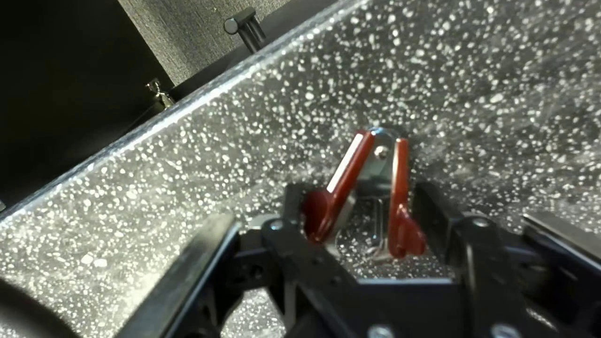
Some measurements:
Query: Relative to the camera, is the spot at pixel (287,92) nearer than the spot at pixel (369,260)?
Result: yes
Query: I want to know how far the spot at pixel (400,139) is from the stapler located at (351,176).
Result: In the real scene, the spot at pixel (400,139) and the stapler located at (351,176) are separated by 28 mm, point to point.
Query: Find the real distance, not the image one, between the spot at pixel (369,260) and the spot at pixel (350,42).
Result: The segment joining the spot at pixel (369,260) and the spot at pixel (350,42) has a length of 116 mm.
